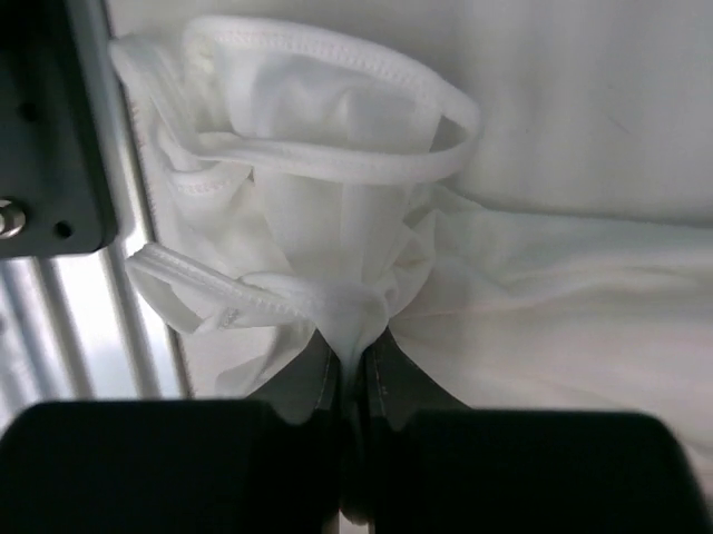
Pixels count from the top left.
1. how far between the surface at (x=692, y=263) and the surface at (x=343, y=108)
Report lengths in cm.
13.4
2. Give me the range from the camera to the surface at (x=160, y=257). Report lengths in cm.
14.6
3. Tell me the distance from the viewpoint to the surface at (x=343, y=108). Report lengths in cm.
14.1
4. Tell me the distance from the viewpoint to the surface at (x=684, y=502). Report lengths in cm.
3.0
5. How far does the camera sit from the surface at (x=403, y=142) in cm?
14.8
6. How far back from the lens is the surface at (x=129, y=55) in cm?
13.7
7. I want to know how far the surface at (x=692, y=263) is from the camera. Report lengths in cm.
15.3
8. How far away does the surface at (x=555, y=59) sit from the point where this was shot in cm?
14.9
